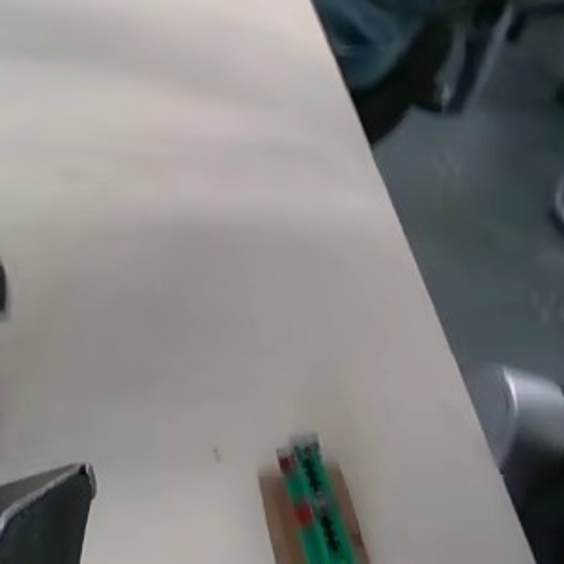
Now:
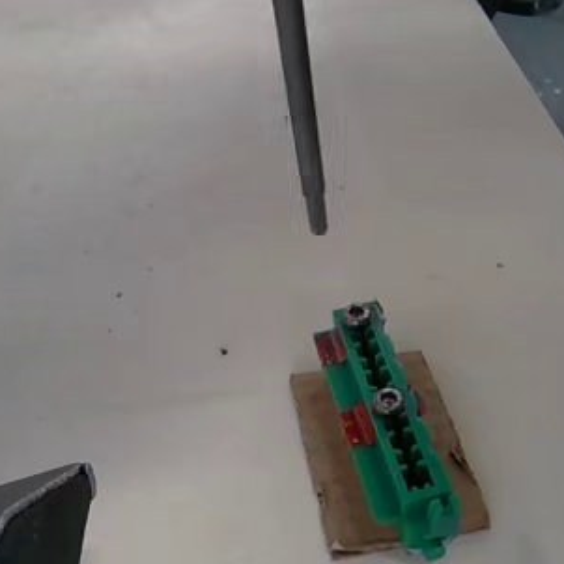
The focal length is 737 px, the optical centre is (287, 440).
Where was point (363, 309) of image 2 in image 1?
[307, 437]
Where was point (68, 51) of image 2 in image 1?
[93, 199]
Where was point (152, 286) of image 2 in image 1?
[164, 401]
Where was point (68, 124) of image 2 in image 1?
[97, 263]
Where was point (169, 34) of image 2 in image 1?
[169, 194]
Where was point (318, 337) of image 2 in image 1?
[279, 452]
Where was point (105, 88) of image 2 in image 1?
[123, 236]
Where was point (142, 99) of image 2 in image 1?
[151, 250]
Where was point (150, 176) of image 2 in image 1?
[160, 315]
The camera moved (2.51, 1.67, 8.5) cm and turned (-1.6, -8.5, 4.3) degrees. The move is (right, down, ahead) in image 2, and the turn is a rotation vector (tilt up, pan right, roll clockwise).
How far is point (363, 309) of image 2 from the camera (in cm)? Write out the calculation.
Same point in image 1: (307, 437)
Lens distortion: small
Without the rotation = (307, 437) rotated by (1.6, 8.5, -4.3) degrees = (417, 411)
Parallax in y = 411 - 309 = 102 px
Pixels from centre = 411 - 440 = -29 px
Depth = (focal length · move down - pixels from centre · move ahead) / parallax = (737 · 1.67 - (-29) · 8.5) / 102 = (1230.79 - (-246.5)) / 102 = 1477.29 / 102 = 14.5 cm
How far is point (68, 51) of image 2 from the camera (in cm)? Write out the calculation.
Same point in image 1: (93, 199)
Lens distortion: small
Without the rotation = (93, 199) rotated by (1.6, 8.5, -4.3) degrees = (187, 194)
Parallax in y = 194 - 51 = 143 px
Pixels from centre = 194 - 440 = -246 px
Depth = (focal length · move down - pixels from centre · move ahead) / parallax = (737 · 1.67 - (-246) · 8.5) / 143 = (1230.79 - (-2091)) / 143 = 3321.79 / 143 = 23.2 cm
